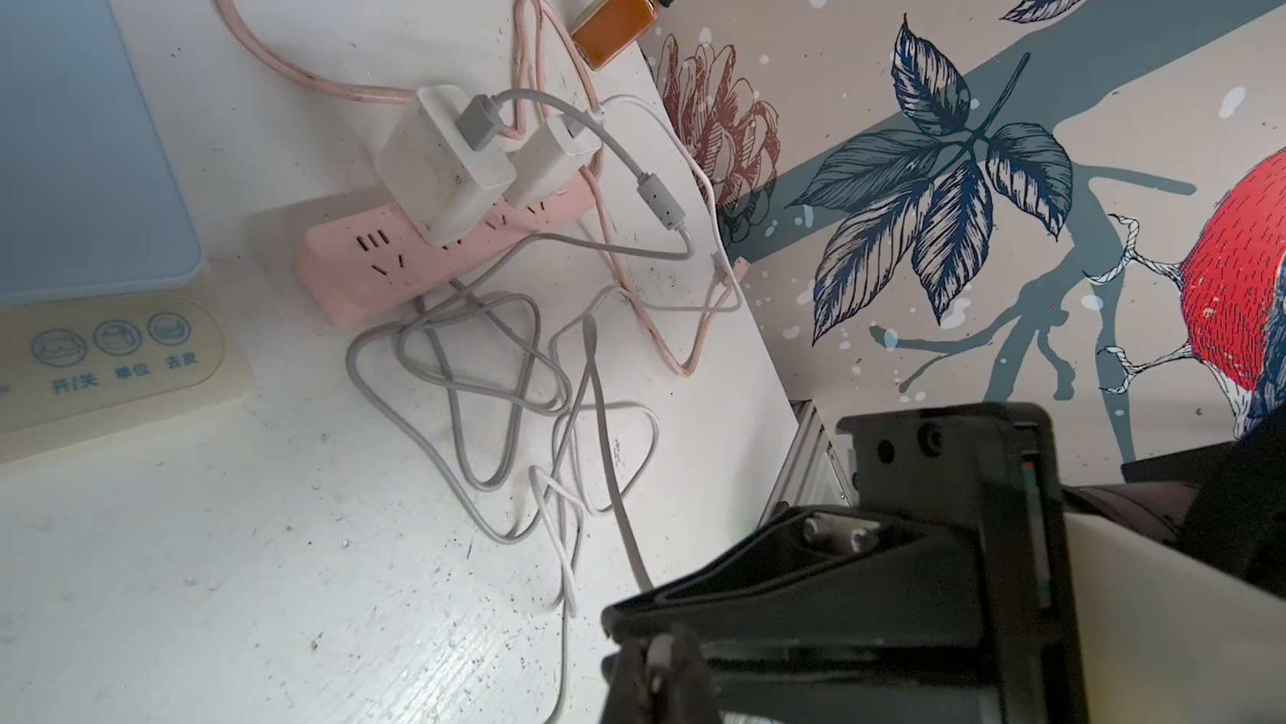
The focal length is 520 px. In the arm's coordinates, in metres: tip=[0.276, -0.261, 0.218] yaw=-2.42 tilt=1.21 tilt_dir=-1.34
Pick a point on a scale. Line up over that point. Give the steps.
Scale: pixel (70, 335)
Going straight down, the gripper lands at: (253, 667)
Error right in the image ~ -0.092 m
Error up in the image ~ 0.097 m
Image right, in the arm's axes = (cos(yaw), sin(yaw)) = (cos(-2.42), sin(-2.42)) = (-0.751, -0.661)
Image up, in the arm's axes = (-sin(yaw), cos(yaw)) = (0.661, -0.751)
Move = error right * image right + error up * image up = -0.092 * (-0.751, -0.661) + 0.097 * (0.661, -0.751) = (0.133, -0.012) m
New position = tip + move = (0.276, -0.261) + (0.133, -0.012) = (0.409, -0.273) m
Length of the move = sqrt(0.133**2 + (-0.012)**2) = 0.134 m
Lined up to begin with (within 0.02 m)? 0.134 >= 0.02, so no
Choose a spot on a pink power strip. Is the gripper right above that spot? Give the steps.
Pink power strip: pixel (366, 261)
Going straight down, the gripper lands at: (253, 667)
Error right in the image ~ -0.013 m (measured parallel to the ground, though from here the point appears right of the landing spot)
Error up in the image ~ 0.169 m
Image right, in the arm's axes = (cos(yaw), sin(yaw)) = (cos(-2.42), sin(-2.42)) = (-0.751, -0.661)
Image up, in the arm's axes = (-sin(yaw), cos(yaw)) = (0.661, -0.751)
Move = error right * image right + error up * image up = -0.013 * (-0.751, -0.661) + 0.169 * (0.661, -0.751) = (0.121, -0.118) m
New position = tip + move = (0.276, -0.261) + (0.121, -0.118) = (0.397, -0.379) m
Length of the move = sqrt(0.121**2 + (-0.118)**2) = 0.169 m
Lined up (within 0.02 m)? 0.169 >= 0.02, so no
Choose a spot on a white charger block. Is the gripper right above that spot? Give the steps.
White charger block: pixel (555, 153)
Going straight down, the gripper lands at: (253, 667)
Error right in the image ~ 0.053 m
Error up in the image ~ 0.261 m
Image right, in the arm's axes = (cos(yaw), sin(yaw)) = (cos(-2.42), sin(-2.42)) = (-0.751, -0.661)
Image up, in the arm's axes = (-sin(yaw), cos(yaw)) = (0.661, -0.751)
Move = error right * image right + error up * image up = 0.053 * (-0.751, -0.661) + 0.261 * (0.661, -0.751) = (0.133, -0.231) m
New position = tip + move = (0.276, -0.261) + (0.133, -0.231) = (0.409, -0.492) m
Length of the move = sqrt(0.133**2 + (-0.231)**2) = 0.267 m
Lined up (within 0.02 m)? 0.267 >= 0.02, so no
